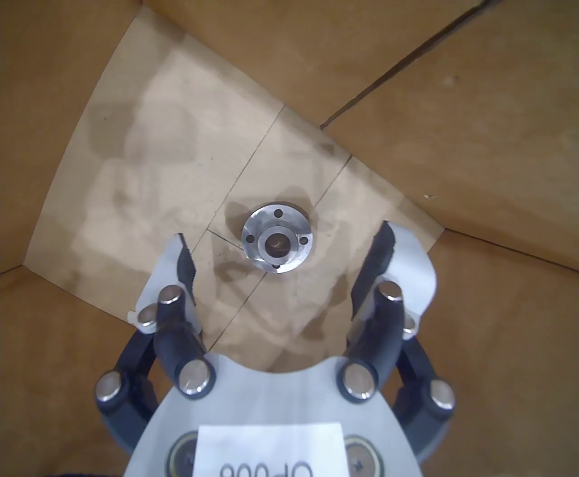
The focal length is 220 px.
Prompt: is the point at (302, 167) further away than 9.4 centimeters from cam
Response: yes

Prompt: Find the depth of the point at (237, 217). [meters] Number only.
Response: 0.168

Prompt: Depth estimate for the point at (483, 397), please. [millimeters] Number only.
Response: 105

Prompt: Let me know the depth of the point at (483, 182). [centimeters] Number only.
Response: 8.9

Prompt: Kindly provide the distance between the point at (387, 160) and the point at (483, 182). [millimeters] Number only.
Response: 54

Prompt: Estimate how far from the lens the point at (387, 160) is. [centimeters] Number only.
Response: 13.3

